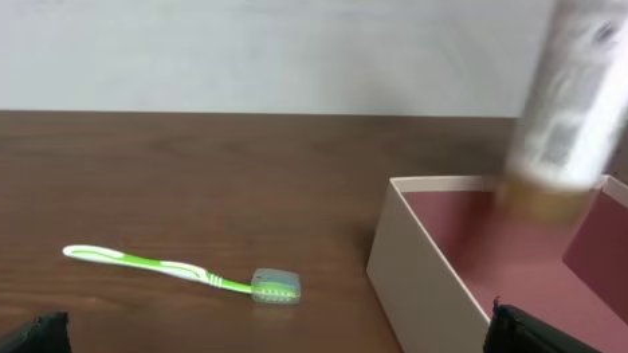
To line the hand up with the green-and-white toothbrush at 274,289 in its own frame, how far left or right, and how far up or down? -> right 4 mm, then down 142 mm
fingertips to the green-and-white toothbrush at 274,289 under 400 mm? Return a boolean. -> true
